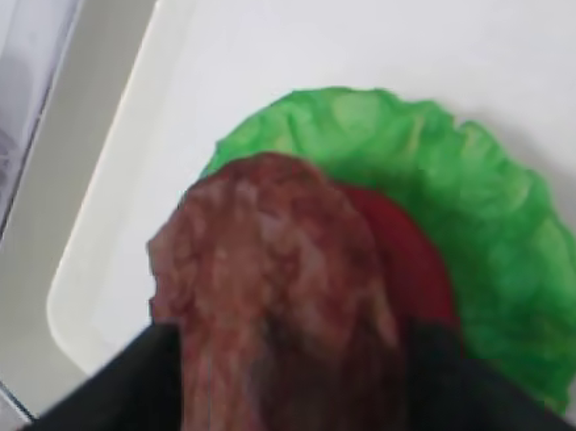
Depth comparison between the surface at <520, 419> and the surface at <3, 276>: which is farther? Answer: The surface at <3, 276>.
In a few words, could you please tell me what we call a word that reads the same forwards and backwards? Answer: A palindrome
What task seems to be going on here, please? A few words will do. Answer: Stacking toy burger ingredients
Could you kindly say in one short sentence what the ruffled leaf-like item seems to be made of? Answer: It seems to be made of soft plastic or rubber.
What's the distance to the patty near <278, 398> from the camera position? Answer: 11cm.
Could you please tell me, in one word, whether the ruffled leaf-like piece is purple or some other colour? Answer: Green
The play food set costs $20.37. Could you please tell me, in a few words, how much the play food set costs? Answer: It costs $20.37.
